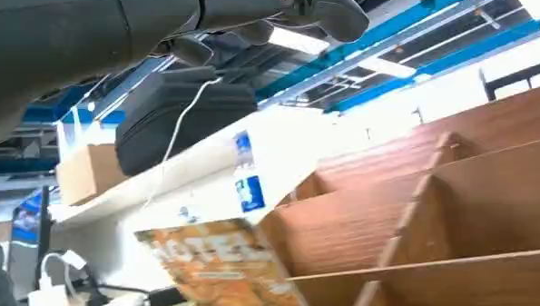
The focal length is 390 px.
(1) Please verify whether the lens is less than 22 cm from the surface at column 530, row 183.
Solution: Yes.
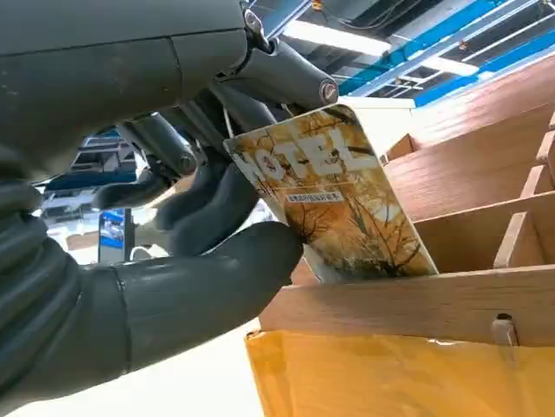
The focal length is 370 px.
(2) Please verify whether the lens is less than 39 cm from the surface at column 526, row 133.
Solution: Yes.
